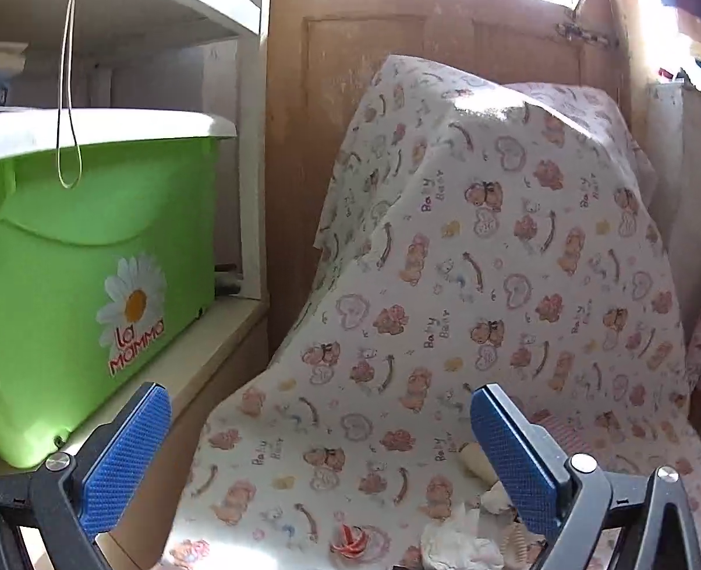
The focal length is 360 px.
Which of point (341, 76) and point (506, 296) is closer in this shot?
point (506, 296)

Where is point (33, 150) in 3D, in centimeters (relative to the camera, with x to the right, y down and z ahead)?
(-18.9, -8.2, 14.0)

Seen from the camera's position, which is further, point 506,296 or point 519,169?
point 506,296

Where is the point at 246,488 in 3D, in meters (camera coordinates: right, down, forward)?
(-0.084, 0.171, 0.256)

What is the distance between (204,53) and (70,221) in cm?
40.3

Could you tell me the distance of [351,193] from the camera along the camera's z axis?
491mm

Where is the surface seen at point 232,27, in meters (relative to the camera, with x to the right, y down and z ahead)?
(-0.145, -0.334, 0.357)

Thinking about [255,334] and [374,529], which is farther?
[255,334]

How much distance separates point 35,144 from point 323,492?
0.333m

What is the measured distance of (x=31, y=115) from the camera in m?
0.137

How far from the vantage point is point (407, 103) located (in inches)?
15.79

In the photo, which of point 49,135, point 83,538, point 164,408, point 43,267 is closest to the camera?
point 83,538

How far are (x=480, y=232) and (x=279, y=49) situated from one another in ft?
1.745

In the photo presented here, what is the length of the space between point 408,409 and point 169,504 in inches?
11.20

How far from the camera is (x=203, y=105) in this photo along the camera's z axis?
478 mm

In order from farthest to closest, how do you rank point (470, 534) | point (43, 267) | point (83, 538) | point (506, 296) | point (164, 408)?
1. point (506, 296)
2. point (470, 534)
3. point (43, 267)
4. point (164, 408)
5. point (83, 538)

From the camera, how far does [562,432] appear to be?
0.956 ft

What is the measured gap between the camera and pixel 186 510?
0.734 ft

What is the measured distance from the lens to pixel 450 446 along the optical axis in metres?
0.317

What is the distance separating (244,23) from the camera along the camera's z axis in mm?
358

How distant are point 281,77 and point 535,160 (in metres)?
0.504

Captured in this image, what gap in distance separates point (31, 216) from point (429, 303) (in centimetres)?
34.3

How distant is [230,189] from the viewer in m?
0.495
